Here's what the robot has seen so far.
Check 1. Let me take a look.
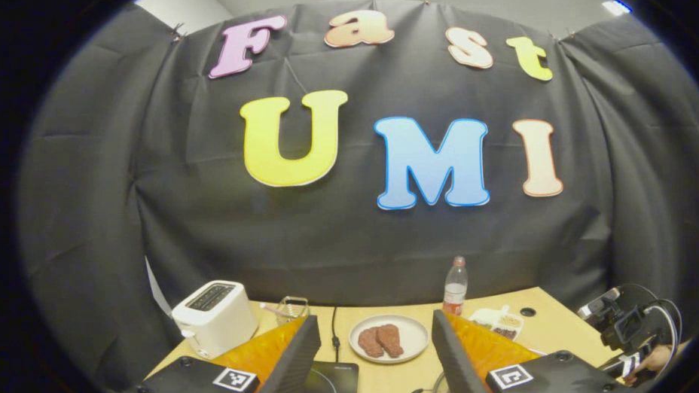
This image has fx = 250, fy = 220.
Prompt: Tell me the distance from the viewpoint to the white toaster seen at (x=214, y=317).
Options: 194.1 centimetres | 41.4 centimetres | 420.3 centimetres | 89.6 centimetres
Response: 41.4 centimetres

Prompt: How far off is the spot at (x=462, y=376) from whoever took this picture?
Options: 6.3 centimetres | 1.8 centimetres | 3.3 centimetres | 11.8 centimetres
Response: 6.3 centimetres

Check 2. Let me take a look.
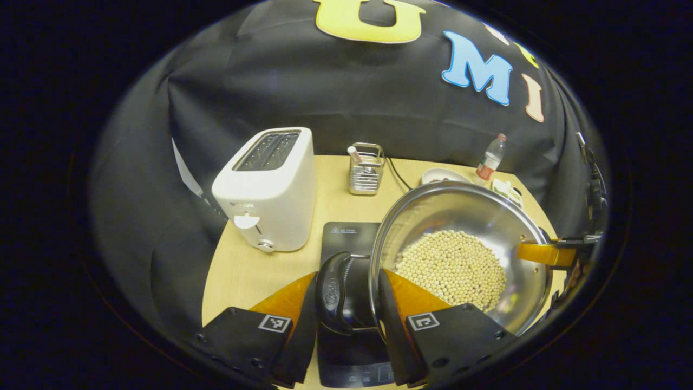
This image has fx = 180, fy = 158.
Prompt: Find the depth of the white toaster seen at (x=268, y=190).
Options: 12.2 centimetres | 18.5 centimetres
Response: 18.5 centimetres

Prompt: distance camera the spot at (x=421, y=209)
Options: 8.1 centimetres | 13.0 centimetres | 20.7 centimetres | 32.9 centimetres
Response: 20.7 centimetres

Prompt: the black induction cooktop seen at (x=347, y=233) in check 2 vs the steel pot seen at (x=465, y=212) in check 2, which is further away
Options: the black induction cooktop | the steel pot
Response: the black induction cooktop

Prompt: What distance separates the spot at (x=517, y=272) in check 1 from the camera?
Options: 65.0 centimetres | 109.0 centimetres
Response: 65.0 centimetres

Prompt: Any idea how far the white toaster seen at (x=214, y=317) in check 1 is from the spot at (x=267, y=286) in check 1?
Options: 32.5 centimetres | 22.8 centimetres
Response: 32.5 centimetres

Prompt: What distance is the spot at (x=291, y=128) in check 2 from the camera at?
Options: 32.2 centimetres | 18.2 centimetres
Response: 32.2 centimetres

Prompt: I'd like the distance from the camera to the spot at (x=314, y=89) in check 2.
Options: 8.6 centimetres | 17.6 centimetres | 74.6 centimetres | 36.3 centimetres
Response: 36.3 centimetres

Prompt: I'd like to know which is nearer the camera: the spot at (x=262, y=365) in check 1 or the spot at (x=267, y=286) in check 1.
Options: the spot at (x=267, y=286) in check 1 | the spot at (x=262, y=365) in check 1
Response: the spot at (x=262, y=365) in check 1

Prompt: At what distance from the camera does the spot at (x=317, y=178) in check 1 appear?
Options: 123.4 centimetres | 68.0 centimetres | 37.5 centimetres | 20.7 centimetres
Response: 68.0 centimetres

